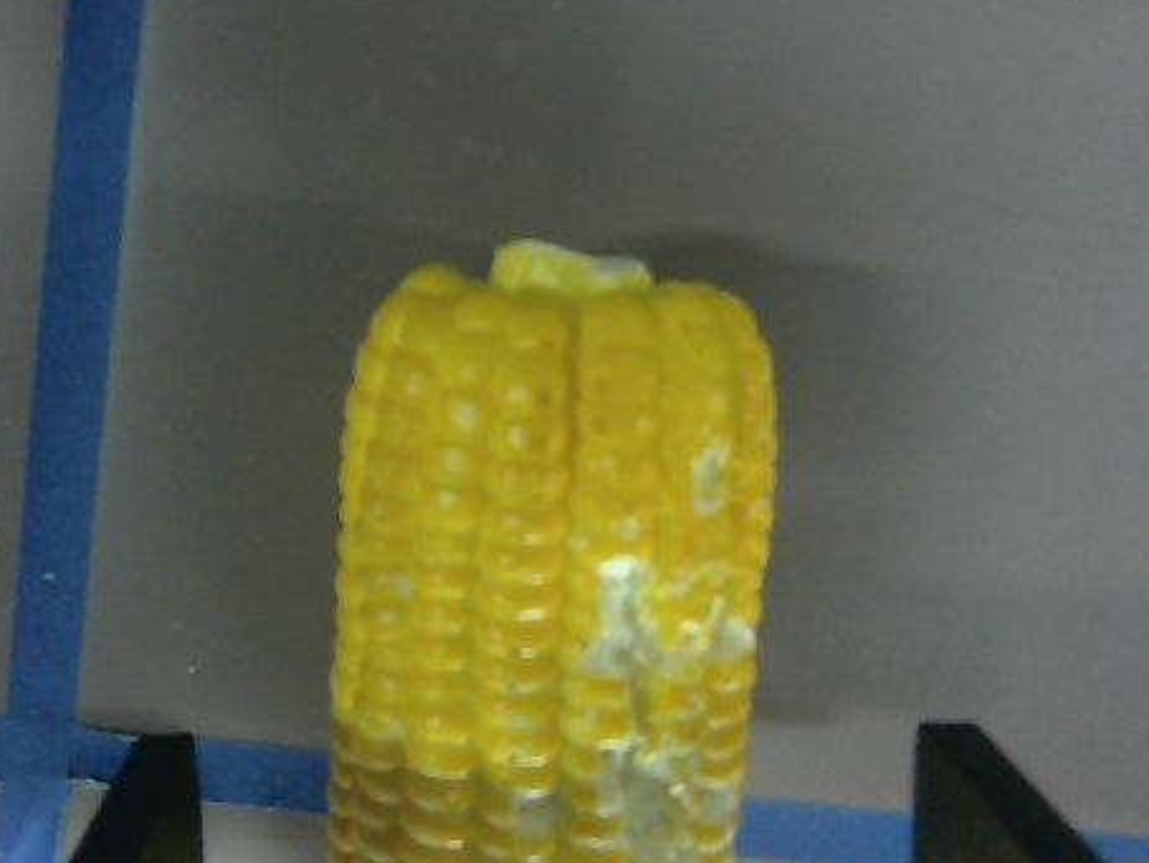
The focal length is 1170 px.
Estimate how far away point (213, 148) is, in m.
0.160
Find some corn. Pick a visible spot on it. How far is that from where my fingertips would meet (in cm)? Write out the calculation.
Where the fingertips would meet: at (548, 754), depth: about 16.0 cm
Corn: at (560, 479), depth: about 12.2 cm
Forward = object depth - fingertip depth = 12.2 - 16.0 = -3.8 cm
Right of the fingertips: about -0.2 cm
Down from the fingertips: about -4.2 cm
Total distance = sqrt(forward^2 + right^2 + down^2) = sqrt((-3.8)^2 + (-0.2)^2 + (-4.2)^2) = 5.7 cm
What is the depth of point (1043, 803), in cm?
12.2
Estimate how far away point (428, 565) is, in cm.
12.6
